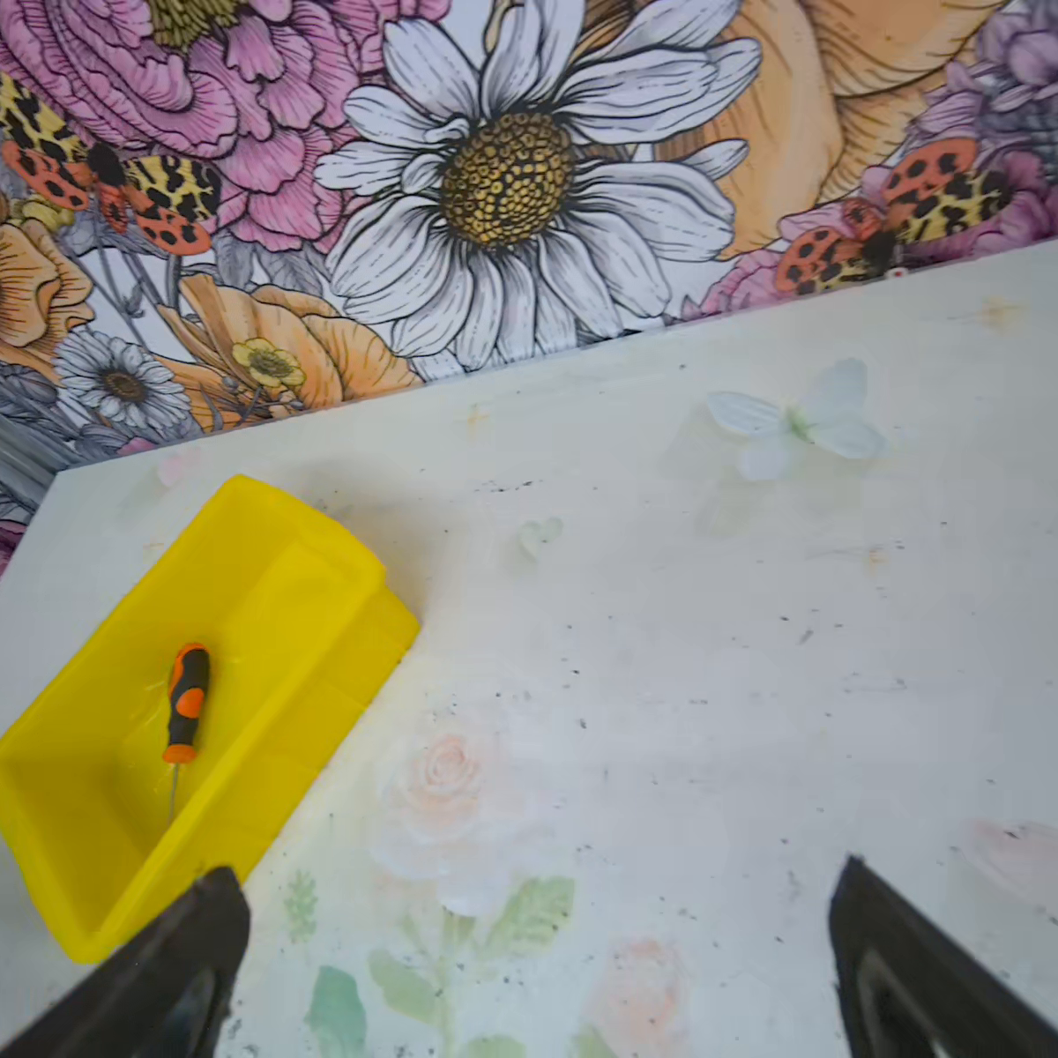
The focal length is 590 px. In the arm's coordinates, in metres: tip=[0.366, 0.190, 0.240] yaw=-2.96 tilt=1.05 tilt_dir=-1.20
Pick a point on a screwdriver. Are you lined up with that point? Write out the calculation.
Screwdriver: pixel (184, 702)
Going straight down, the gripper lands at: (685, 927)
Error right in the image ≈ -0.325 m
Error up in the image ≈ 0.134 m
Image right, in the arm's axes = (cos(yaw), sin(yaw)) = (cos(-2.96), sin(-2.96)) = (-0.984, -0.181)
Image up, in the arm's axes = (-sin(yaw), cos(yaw)) = (0.181, -0.984)
Move = error right × image right + error up × image up = -0.325 × (-0.984, -0.181) + 0.134 × (0.181, -0.984) = (0.344, -0.073) m
New position = tip + move = (0.366, 0.190) + (0.344, -0.073) = (0.710, 0.117) m
Distance to move = √(0.344² + (-0.073)²) = 0.352 m
Lined up (within 0.02 m)? 0.352 ≥ 0.02, so no
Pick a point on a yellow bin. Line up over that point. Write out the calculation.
Yellow bin: pixel (293, 567)
Going straight down, the gripper lands at: (685, 927)
Error right in the image ≈ -0.277 m
Error up in the image ≈ 0.240 m
Image right, in the arm's axes = (cos(yaw), sin(yaw)) = (cos(-2.96), sin(-2.96)) = (-0.984, -0.181)
Image up, in the arm's axes = (-sin(yaw), cos(yaw)) = (0.181, -0.984)
Move = error right × image right + error up × image up = -0.277 × (-0.984, -0.181) + 0.240 × (0.181, -0.984) = (0.316, -0.186) m
New position = tip + move = (0.366, 0.190) + (0.316, -0.186) = (0.682, 0.004) m
Distance to move = √(0.316² + (-0.186)²) = 0.367 m
Lined up to begin with (within 0.02 m)? 0.367 ≥ 0.02, so no
